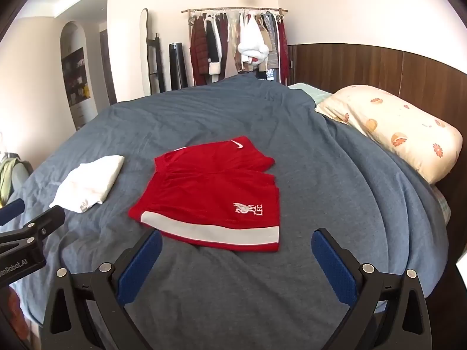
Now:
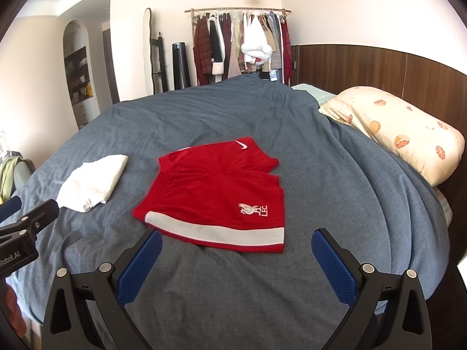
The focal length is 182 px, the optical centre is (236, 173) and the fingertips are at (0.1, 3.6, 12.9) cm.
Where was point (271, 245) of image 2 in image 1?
[266, 244]
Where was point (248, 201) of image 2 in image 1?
[243, 200]
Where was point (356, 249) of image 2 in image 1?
[352, 247]
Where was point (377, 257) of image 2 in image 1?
[374, 256]
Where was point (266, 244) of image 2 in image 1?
[261, 243]
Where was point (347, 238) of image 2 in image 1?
[343, 236]
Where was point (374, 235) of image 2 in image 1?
[370, 234]
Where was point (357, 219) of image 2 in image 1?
[353, 218]
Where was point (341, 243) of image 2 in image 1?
[339, 242]
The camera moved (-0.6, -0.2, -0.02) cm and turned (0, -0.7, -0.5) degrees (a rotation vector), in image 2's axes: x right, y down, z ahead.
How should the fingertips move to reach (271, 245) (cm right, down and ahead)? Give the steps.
Match in image 1: (266, 244)
Lens distortion: small
With the camera's turn undone = (266, 244) rotated by (0, 0.7, 0.5) degrees = (268, 244)
Shift in x = 268 - 271 = -3 px, too small to triangulate
Estimated depth ≈ 24.8 cm
Right of the camera ≈ 5.2 cm
Down from the camera ≈ 10.5 cm
From the fingertips = (right, down, depth) - fingertips = (5.2, 10.5, 24.8) - (0.1, 3.6, 12.9) = (5.1, 6.9, 11.9) cm
Is that point where the fingertips would close? no
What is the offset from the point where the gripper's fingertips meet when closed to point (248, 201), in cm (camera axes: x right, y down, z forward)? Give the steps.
Match in image 1: (243, 200)
Lens distortion: small
With the camera's turn undone = (243, 200) rotated by (0, 0.7, 0.5) degrees = (245, 200)
Shift in x = 245 - 248 = -3 px, too small to triangulate
Estimated depth ≈ 33.7 cm
Right of the camera = (x - centre x) · depth / focal length = (248 - 236) · 33.7 / 182 = 2.2 cm
Down from the camera = (y - centre y) · depth / focal length = (201 - 173) · 33.7 / 182 = 5.2 cm
From the fingertips = (right, down, depth) - fingertips = (2.2, 5.2, 33.7) - (0.1, 3.6, 12.9) = (2.1, 1.6, 20.8) cm
Is that point where the fingertips would close? no
